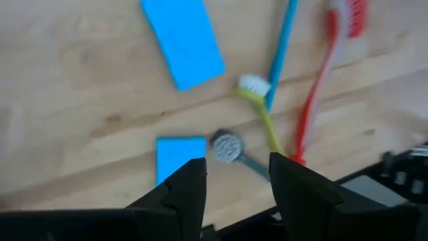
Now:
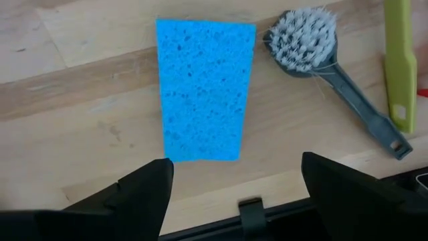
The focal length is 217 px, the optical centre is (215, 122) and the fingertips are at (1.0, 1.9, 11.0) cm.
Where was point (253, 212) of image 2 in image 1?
[210, 233]
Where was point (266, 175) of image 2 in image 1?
[217, 209]
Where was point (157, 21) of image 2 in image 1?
[157, 139]
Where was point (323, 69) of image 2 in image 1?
[238, 158]
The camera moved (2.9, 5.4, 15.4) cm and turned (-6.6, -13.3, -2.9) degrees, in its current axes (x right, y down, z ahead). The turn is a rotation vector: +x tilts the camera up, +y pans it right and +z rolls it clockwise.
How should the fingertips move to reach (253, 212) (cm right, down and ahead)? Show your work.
In image 1: (210, 233)
Lens distortion: small
With the camera's turn undone = (210, 233) rotated by (6.6, 13.3, 2.9) degrees = (255, 206)
Parallax in y = 206 - 212 = -6 px, too small to triangulate
Depth ≈ 22.9 cm
Right of the camera = (x - centre x) · depth / focal length = (253 - 215) · 22.9 / 217 = 4.0 cm
Down from the camera = (y - centre y) · depth / focal length = (212 - 122) · 22.9 / 217 = 9.5 cm
From the fingertips = (right, down, depth) - fingertips = (4.0, 9.5, 22.9) - (1.0, 1.9, 11.0) = (3.0, 7.6, 11.9) cm
Would the fingertips close on that exact spot? no
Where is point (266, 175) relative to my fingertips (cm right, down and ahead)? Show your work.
In image 1: (217, 209)
Lens distortion: small
With the camera's turn undone = (217, 209) rotated by (6.6, 13.3, 2.9) degrees = (264, 184)
Parallax in y = 184 - 175 = 9 px, too small to triangulate
Depth ≈ 21.7 cm
Right of the camera = (x - centre x) · depth / focal length = (266 - 215) · 21.7 / 217 = 5.1 cm
Down from the camera = (y - centre y) · depth / focal length = (175 - 122) · 21.7 / 217 = 5.3 cm
From the fingertips = (right, down, depth) - fingertips = (5.1, 5.3, 21.7) - (1.0, 1.9, 11.0) = (4.1, 3.4, 10.7) cm
Would the fingertips close on that exact spot? no
